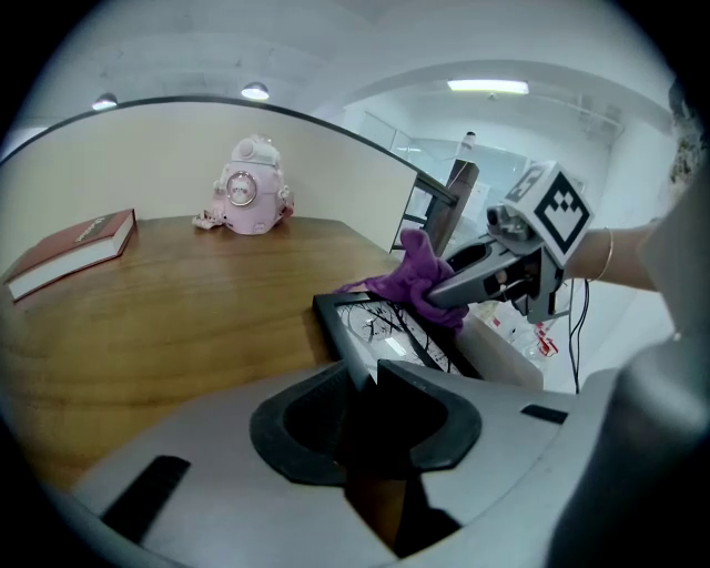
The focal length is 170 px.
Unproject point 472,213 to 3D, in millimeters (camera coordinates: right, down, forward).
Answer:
(1948, -1153, 2395)

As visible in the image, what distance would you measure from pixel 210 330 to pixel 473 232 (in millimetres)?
3243

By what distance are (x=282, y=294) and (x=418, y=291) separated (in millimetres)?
145

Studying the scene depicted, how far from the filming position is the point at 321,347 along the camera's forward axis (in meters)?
0.13

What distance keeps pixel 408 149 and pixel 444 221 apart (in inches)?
126.38

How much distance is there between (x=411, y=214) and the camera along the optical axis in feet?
2.80

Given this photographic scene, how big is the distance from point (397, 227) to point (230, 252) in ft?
2.07

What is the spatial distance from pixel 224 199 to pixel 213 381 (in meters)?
0.30

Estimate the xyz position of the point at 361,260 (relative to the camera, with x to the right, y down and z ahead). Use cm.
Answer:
(0.7, -3.8, 30.0)

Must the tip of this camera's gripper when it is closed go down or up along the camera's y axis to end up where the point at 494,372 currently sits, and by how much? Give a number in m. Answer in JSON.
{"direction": "down", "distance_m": 0.052}

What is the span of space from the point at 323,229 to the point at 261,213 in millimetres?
160

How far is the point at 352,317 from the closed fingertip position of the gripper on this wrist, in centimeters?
5.0

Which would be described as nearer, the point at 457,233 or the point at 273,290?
the point at 273,290

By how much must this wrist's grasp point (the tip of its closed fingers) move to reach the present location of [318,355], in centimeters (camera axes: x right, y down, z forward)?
(-3.8, 0.5, 1.2)

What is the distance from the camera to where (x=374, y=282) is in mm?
190

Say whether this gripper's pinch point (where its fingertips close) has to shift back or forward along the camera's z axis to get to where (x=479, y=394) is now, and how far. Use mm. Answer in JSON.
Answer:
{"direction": "back", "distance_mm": 60}

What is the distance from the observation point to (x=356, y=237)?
40.6 centimetres

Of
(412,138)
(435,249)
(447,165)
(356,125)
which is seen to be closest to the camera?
(435,249)

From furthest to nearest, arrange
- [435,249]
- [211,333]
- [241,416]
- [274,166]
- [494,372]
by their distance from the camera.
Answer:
[435,249]
[274,166]
[494,372]
[211,333]
[241,416]

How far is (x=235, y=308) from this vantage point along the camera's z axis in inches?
5.19

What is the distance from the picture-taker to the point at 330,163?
0.39 m

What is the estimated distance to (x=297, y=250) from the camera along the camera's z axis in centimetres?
26.3

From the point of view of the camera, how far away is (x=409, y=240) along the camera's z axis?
173mm

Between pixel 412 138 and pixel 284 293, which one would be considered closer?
pixel 284 293

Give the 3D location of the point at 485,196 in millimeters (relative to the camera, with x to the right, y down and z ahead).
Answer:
(2107, -1393, 2176)

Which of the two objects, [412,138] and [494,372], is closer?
[494,372]

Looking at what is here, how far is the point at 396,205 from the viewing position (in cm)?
61.4
